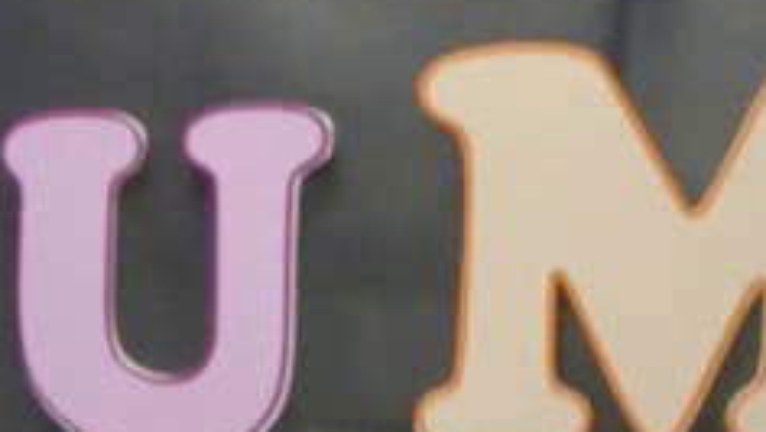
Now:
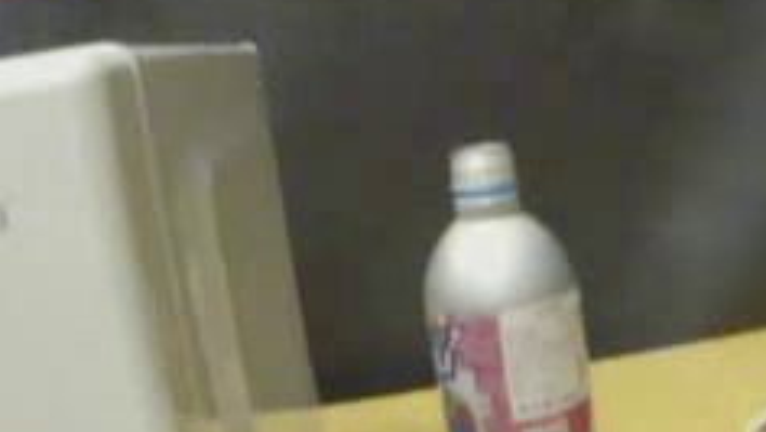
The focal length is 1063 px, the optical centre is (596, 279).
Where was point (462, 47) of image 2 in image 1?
out of view
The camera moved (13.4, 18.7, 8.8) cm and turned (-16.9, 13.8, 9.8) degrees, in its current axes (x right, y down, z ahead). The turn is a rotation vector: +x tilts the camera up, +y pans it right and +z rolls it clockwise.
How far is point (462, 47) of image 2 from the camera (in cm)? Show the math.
Same point in image 1: out of view, so can't triangulate
Depth by eye ≈ 67.8 cm
